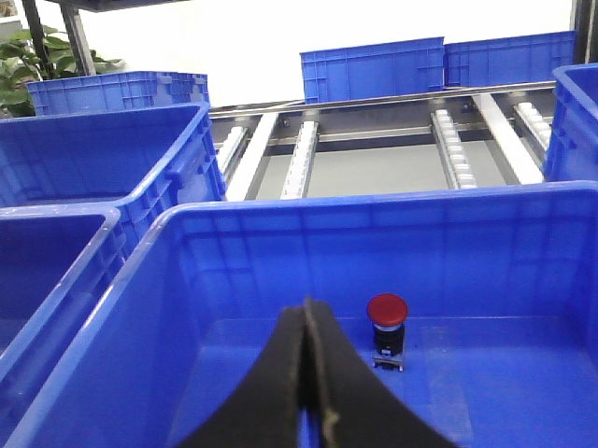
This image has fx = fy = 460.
1. Am I, at my fingertips, closer than 80 cm to the red button at pixel (387, 308)? Reply YES or NO.
YES.
